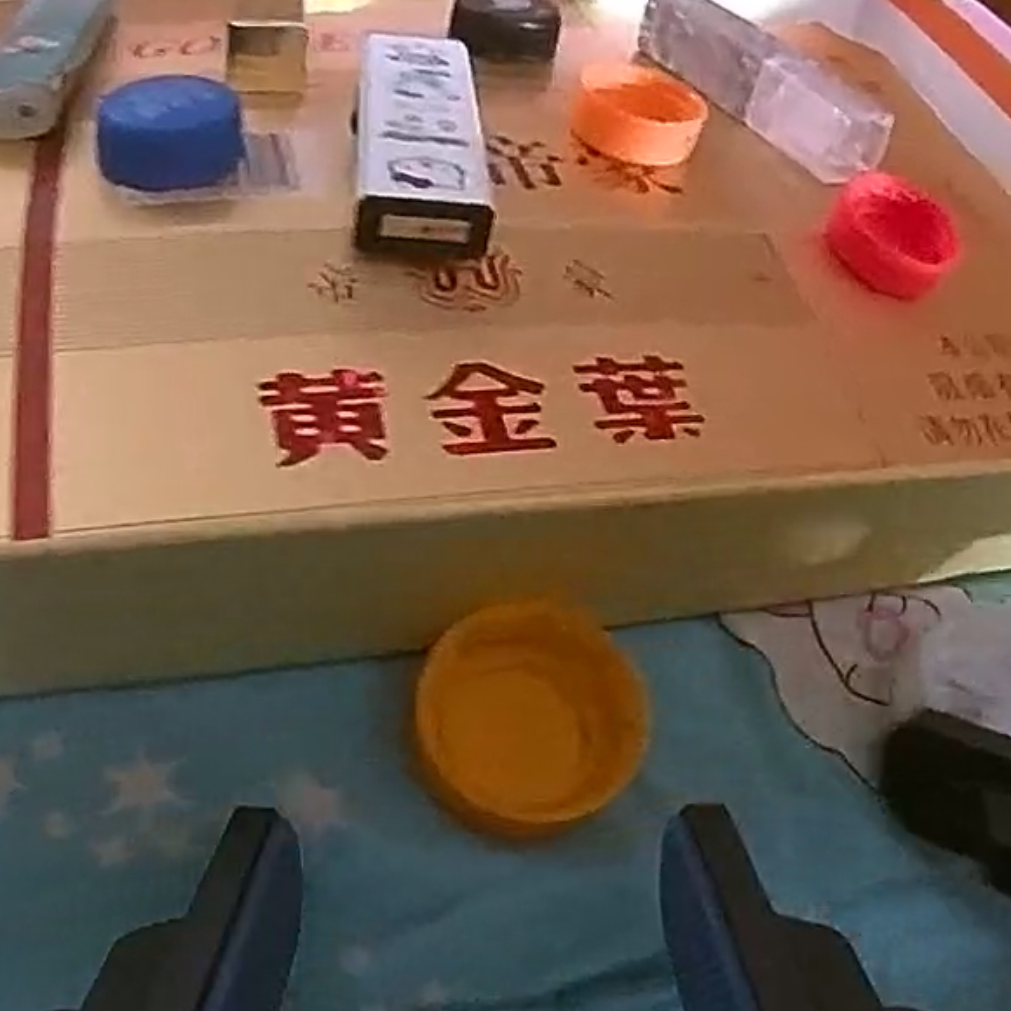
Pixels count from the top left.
Looking through the camera, which side of the yellow cap @ (x=532, y=727) does the red cap @ (x=891, y=232) not sit on, right or left?
Answer: left
To slide the red cap @ (x=891, y=232) away from the blue cap @ (x=154, y=129), which way should I push it, right or left, from the camera's view?
Answer: right
Suppose a person claims the red cap @ (x=891, y=232) is closer to the lens than the yellow cap @ (x=532, y=727). Is that person wrong or right?
Answer: wrong
After turning this image a quarter turn clockwise, is the blue cap @ (x=154, y=129) above or below the yellow cap @ (x=532, y=727)?
Answer: above
